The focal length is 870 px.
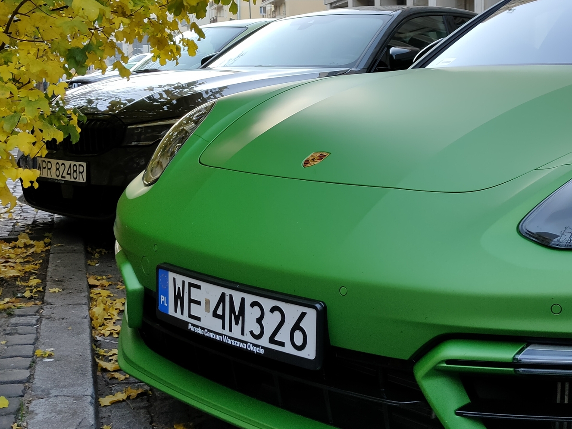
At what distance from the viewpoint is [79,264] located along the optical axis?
14.7 ft

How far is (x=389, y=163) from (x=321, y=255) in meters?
0.35

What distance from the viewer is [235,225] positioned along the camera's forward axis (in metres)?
2.17

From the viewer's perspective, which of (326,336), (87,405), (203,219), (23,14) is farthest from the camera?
(23,14)

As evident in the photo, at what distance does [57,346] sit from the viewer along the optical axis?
322 centimetres

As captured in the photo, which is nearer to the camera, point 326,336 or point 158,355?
point 326,336

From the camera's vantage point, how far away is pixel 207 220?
226 cm

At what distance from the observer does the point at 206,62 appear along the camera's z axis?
20.3 ft

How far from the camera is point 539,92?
2332 millimetres

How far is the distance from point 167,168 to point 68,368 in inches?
31.5

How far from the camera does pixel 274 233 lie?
2068 millimetres

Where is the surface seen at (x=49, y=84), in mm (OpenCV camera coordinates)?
(-1014, -558, 3767)

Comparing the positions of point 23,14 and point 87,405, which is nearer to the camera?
point 87,405

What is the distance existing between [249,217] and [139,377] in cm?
61

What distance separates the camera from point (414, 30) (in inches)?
226

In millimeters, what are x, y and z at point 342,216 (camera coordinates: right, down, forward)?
(131, 3, 2013)

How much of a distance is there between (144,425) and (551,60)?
177 centimetres

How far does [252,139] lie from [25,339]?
1352 millimetres

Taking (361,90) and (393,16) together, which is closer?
(361,90)

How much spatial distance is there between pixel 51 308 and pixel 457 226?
2316 mm

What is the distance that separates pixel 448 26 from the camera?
599 cm

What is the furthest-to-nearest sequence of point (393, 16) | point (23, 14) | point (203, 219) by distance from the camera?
point (393, 16) → point (23, 14) → point (203, 219)

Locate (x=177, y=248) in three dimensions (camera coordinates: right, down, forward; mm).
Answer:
(-278, 85, 2262)
